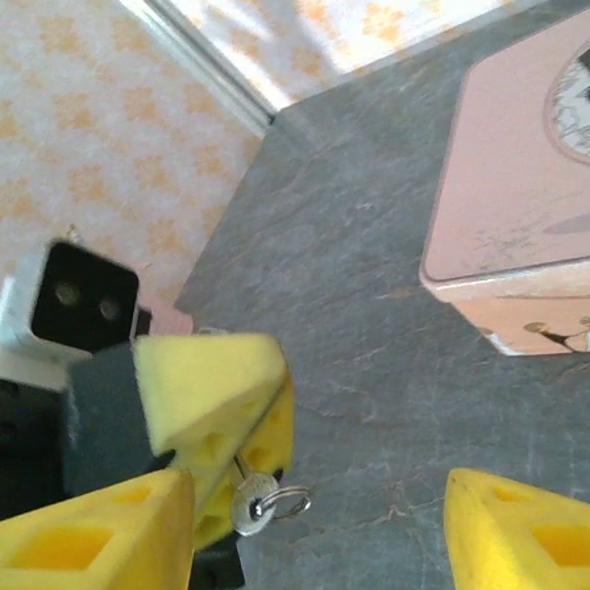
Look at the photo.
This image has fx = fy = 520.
* **gripper-frame offset to the small silver key at (x=249, y=503):** 2.0 cm left, then 4.5 cm down, then 3.9 cm forward
